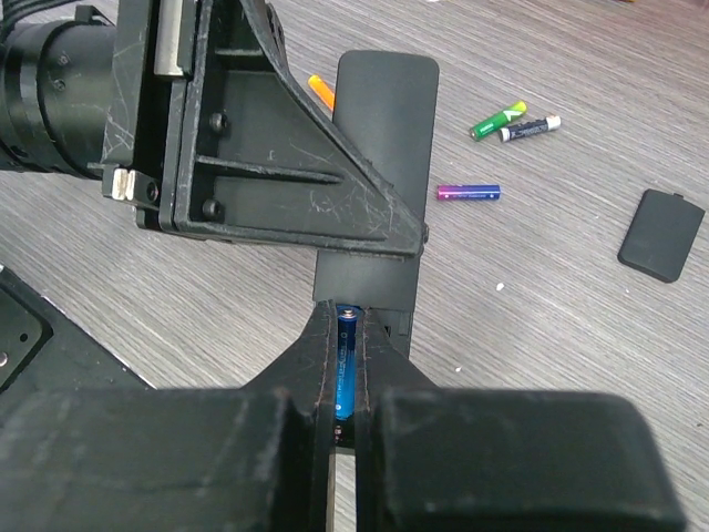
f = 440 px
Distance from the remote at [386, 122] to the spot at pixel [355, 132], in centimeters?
Somewhere around 1.2 cm.

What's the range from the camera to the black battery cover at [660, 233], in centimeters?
It's 28.2 cm away.

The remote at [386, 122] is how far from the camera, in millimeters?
Maybe 156 mm.

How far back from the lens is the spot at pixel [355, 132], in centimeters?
15.8 cm from the camera.

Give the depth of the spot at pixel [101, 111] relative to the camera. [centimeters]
About 14.6 cm.

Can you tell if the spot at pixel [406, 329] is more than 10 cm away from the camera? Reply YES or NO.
YES.

